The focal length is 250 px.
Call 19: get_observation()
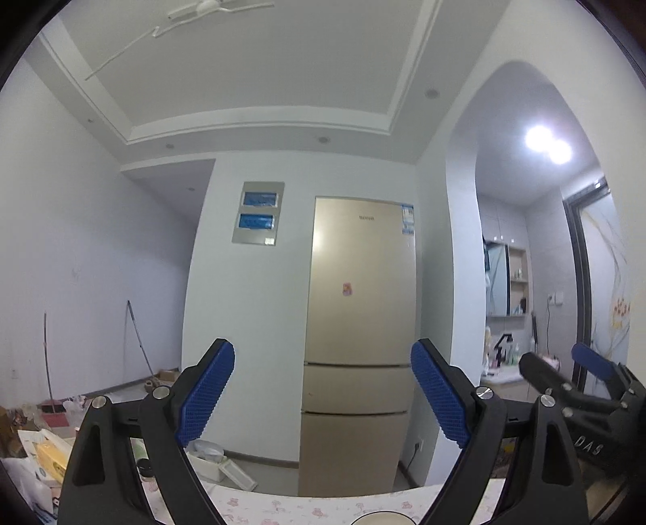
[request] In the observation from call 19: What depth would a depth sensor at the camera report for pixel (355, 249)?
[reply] 117.5 cm
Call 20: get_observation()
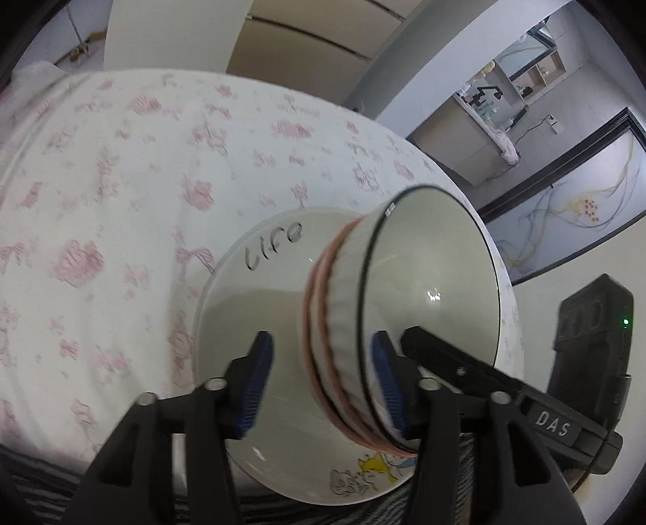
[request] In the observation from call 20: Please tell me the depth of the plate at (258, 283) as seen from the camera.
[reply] 15.1 cm
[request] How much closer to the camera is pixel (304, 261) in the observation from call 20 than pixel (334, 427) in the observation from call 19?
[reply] 83.6 cm
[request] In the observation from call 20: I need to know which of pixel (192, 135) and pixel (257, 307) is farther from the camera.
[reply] pixel (192, 135)
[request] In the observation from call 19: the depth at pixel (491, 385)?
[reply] 112.2 cm
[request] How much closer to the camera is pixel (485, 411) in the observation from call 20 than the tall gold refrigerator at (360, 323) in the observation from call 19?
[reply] 105.0 cm
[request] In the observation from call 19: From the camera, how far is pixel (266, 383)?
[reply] 153.8 cm
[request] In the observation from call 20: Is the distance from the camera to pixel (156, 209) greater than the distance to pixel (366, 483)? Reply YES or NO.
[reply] YES
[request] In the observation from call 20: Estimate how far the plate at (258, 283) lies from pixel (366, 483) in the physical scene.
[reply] 15.1 cm
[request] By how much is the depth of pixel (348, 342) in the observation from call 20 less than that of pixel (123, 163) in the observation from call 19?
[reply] 173.2 cm
